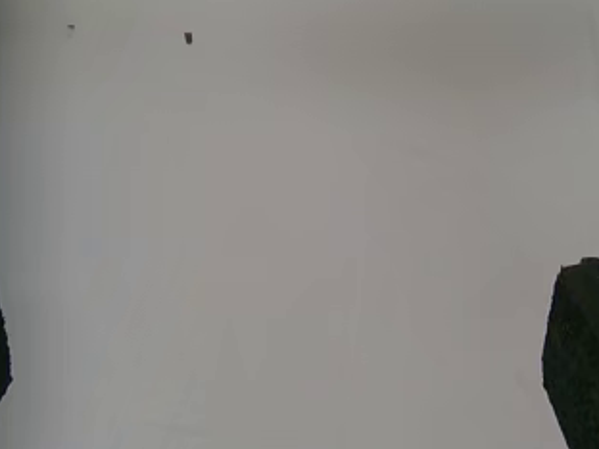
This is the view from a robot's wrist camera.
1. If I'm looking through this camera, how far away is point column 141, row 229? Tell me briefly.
Roughly 36.4 cm.
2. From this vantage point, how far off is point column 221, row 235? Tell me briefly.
Around 36.9 cm.
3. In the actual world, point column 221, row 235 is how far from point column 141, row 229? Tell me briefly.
Just about 3.9 cm.
